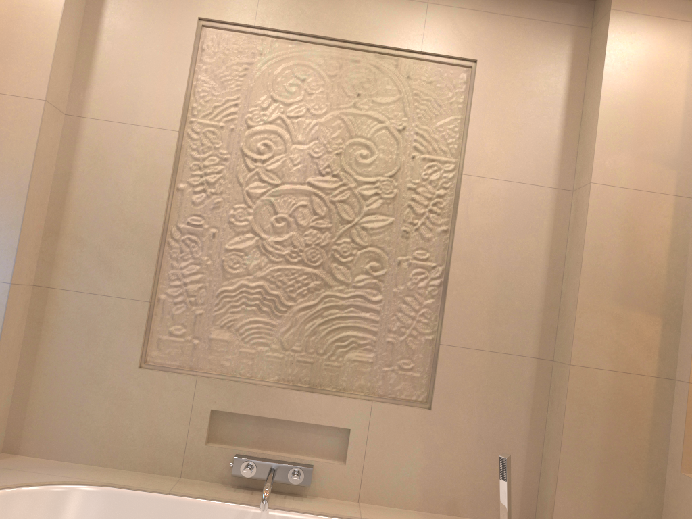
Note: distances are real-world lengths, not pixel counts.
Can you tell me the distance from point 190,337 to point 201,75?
3.24 ft

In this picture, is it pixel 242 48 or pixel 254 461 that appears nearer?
pixel 254 461

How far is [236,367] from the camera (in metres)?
2.19

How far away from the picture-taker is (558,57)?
2295 millimetres

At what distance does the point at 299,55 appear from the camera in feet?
7.52

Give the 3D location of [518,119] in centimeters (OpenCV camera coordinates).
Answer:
(65, -53, 227)

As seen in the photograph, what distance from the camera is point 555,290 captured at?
7.30ft

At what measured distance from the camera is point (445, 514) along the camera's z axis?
2.15 meters

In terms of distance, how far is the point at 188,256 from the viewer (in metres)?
2.22

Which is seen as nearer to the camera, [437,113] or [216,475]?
[216,475]

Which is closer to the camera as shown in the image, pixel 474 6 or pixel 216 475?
pixel 216 475

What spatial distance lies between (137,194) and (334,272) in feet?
2.57

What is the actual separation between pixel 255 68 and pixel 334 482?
156 centimetres

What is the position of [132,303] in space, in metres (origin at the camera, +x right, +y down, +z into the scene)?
(-0.77, 0.16, 2.18)

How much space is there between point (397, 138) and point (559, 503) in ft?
4.62

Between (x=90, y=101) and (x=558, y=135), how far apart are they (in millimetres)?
1758

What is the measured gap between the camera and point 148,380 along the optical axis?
84.9 inches

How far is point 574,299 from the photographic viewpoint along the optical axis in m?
2.10

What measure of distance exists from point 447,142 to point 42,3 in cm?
153

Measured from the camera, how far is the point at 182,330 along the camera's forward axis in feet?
7.22

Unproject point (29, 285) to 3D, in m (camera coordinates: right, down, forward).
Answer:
(-1.13, 0.09, 2.14)
